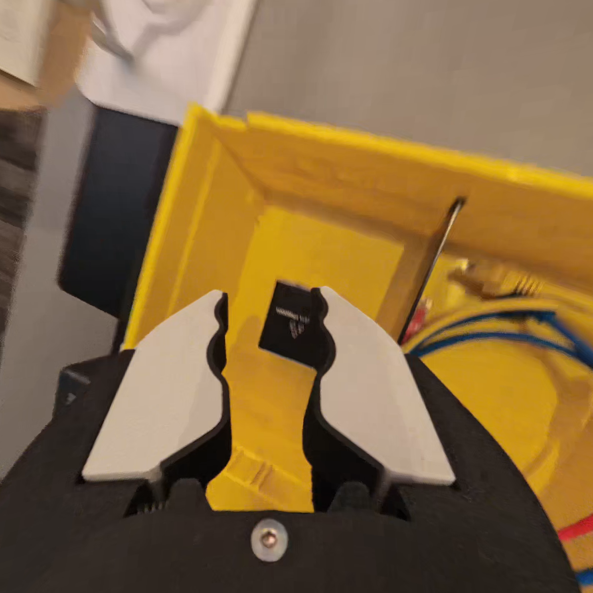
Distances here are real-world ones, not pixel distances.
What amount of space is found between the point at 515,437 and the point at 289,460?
155 mm

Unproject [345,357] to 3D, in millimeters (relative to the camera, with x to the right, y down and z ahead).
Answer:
(13, 18, 92)

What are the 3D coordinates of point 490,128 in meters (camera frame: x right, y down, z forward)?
(0.125, -0.108, 0.227)

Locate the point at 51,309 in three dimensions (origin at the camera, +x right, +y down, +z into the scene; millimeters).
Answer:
(-272, 15, 335)

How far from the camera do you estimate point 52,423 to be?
0.213 ft

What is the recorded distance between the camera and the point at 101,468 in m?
0.06

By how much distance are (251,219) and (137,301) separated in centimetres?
11.3

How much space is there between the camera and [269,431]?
0.829 feet

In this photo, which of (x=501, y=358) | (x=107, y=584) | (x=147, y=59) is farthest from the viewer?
(x=147, y=59)

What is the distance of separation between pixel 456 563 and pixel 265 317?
0.21 metres

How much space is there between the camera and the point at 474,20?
229mm

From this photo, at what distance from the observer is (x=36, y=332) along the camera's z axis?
34.3cm

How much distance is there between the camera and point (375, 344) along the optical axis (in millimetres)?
98

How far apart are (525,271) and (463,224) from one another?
0.06 m

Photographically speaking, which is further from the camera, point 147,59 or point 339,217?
point 147,59

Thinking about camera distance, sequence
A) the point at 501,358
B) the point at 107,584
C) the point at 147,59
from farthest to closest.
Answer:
the point at 147,59
the point at 501,358
the point at 107,584

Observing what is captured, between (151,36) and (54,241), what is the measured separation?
0.22 metres

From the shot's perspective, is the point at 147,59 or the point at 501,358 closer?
the point at 501,358

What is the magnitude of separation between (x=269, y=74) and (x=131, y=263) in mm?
204

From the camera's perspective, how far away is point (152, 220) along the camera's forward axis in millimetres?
298

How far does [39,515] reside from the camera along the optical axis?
1.95 inches

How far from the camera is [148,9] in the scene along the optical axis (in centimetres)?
28.3

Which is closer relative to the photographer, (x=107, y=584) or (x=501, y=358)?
(x=107, y=584)
